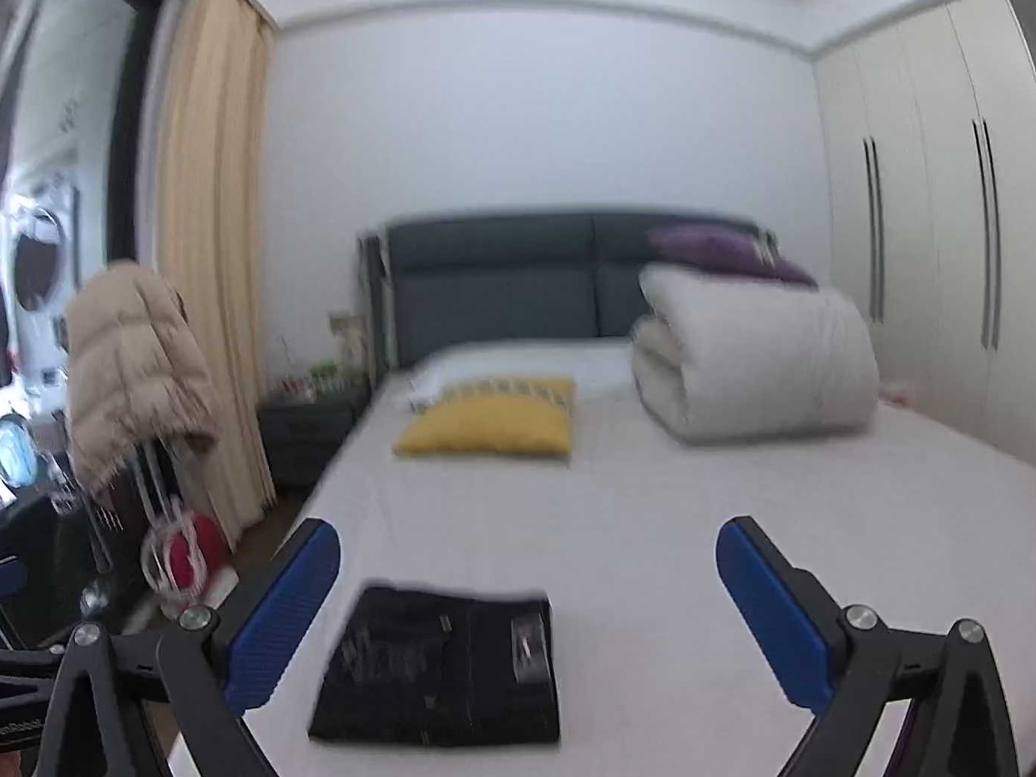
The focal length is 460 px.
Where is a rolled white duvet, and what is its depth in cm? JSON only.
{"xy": [750, 369], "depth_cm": 96.8}
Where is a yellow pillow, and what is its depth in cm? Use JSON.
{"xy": [487, 425], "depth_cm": 106.8}
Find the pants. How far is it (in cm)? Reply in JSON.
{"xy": [442, 668], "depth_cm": 41.1}
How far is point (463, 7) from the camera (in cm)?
171.6
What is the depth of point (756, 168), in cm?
209.4
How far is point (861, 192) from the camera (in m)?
1.91
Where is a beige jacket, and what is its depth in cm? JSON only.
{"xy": [127, 376], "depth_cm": 86.0}
